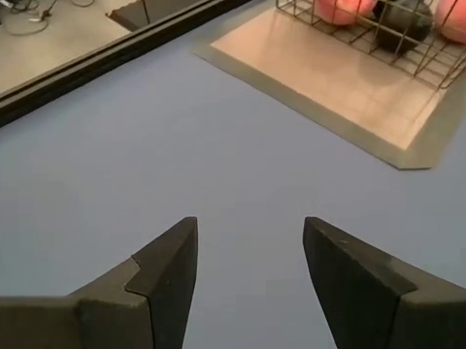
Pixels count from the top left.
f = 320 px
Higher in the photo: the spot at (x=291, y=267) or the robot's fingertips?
The robot's fingertips are higher in the photo.
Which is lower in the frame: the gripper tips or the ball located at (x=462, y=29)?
In the frame, the gripper tips appear lower than the ball located at (x=462, y=29).
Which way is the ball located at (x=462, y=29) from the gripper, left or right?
Right, that's it.
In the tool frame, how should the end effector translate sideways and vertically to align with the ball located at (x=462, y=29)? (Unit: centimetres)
Move the gripper 27.3 centimetres to the right and 9.5 centimetres up.
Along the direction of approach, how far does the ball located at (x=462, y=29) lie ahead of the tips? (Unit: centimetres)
That'd be 30.9 centimetres.
